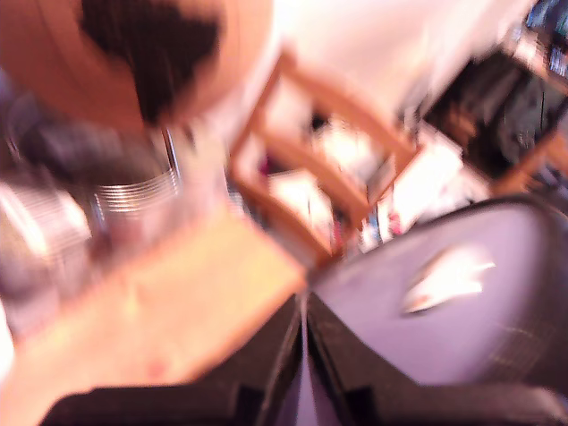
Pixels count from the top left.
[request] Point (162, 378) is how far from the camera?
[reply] 444 mm.
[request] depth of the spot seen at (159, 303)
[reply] 502 mm.
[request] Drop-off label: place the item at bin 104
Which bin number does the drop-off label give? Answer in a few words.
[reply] Bin 104
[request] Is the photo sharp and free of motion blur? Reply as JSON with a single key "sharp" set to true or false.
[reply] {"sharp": false}
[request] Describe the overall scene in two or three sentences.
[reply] This is a blurry, tilted view of a cluttered indoor space, with dark gripper jaws at the bottom edge. A wooden chair with a slatted back stands near the middle, and a light wooden surface stretches across the lower left. A round tan object with a dark patch is at the upper left, and a large greyish surface with a dark rim and a bright pale patch is on the right.
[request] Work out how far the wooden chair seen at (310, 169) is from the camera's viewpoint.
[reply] 866 mm.
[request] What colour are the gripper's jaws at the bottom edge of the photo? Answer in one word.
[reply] Black
